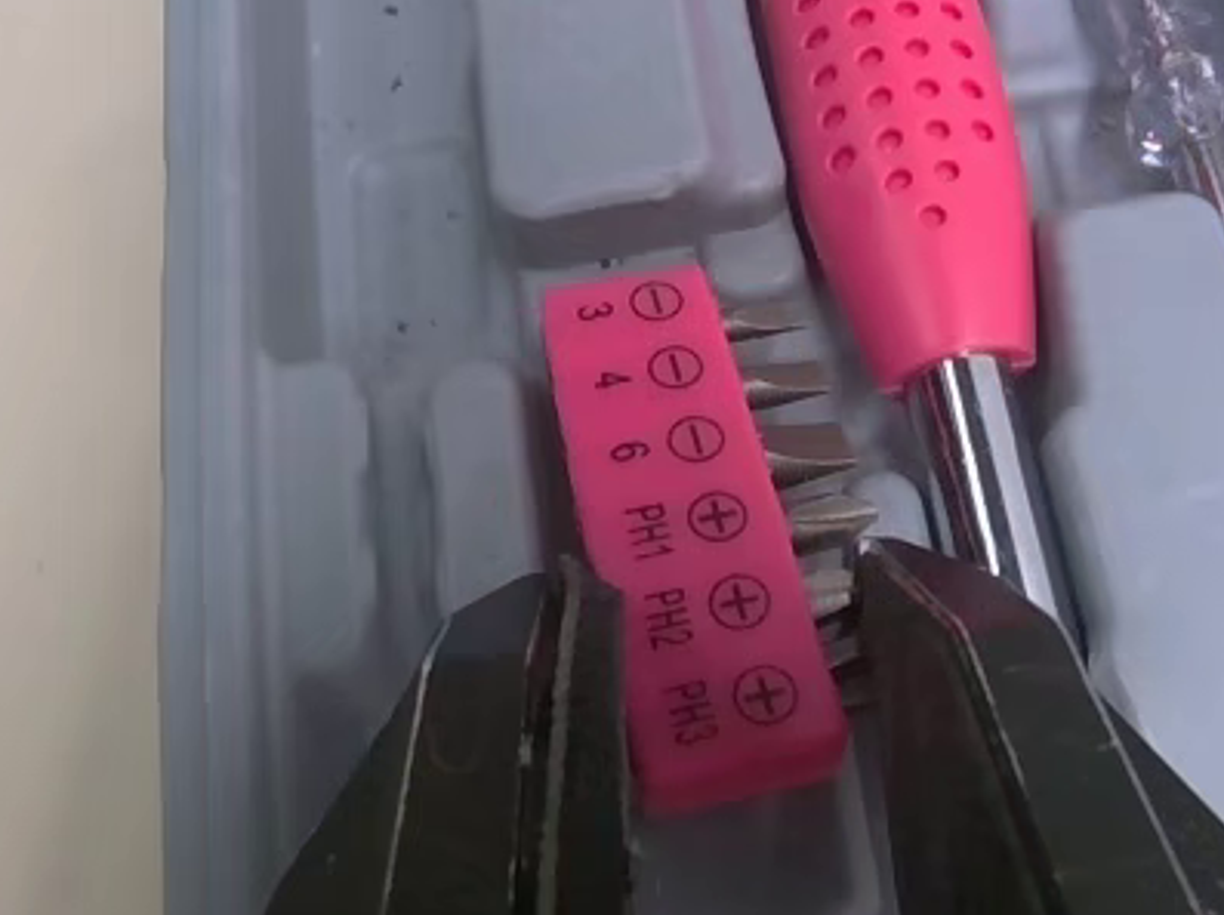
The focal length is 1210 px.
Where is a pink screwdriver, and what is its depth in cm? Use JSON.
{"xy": [877, 56], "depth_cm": 11.7}
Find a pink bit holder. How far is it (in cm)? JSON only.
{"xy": [661, 488], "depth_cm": 10.1}
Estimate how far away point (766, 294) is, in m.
0.12
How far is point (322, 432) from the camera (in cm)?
11.1
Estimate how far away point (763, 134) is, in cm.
12.0
